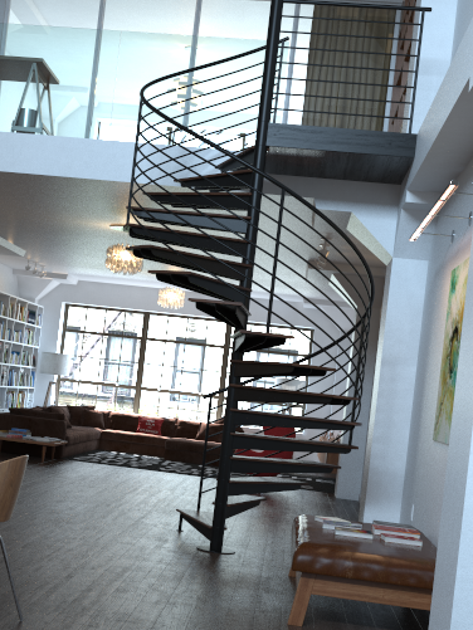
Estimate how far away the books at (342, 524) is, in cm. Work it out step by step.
Edges: (323, 521), (362, 527)
Actual size ≈ 25.1 cm
Size in pixels = √((362 - 323)² + (527 - 521)²) = 39 px
Focal length ≈ 1120 px
Depth = focal length × actual size / size in pixels = 1120 × 25.1 / 39 = 720.8 cm
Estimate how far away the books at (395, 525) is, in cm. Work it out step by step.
Edges: (371, 523), (415, 527)
Actual size ≈ 28.6 cm
Size in pixels = √((415 - 371)² + (527 - 523)²) = 44 px
Depth = focal length × actual size / size in pixels = 1120 × 28.6 / 44 = 728.0 cm
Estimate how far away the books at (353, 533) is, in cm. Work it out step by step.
Edges: (334, 532), (372, 536)
Actual size ≈ 23.6 cm
Size in pixels = √((372 - 334)² + (536 - 532)²) = 38 px
Depth = focal length × actual size / size in pixels = 1120 × 23.6 / 38 = 695.6 cm
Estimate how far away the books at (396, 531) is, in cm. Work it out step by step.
Edges: (372, 527), (421, 535)
Actual size ≈ 31.3 cm
Size in pixels = √((421 - 372)² + (535 - 527)²) = 50 px
Depth = focal length × actual size / size in pixels = 1120 × 31.3 / 50 = 701.1 cm
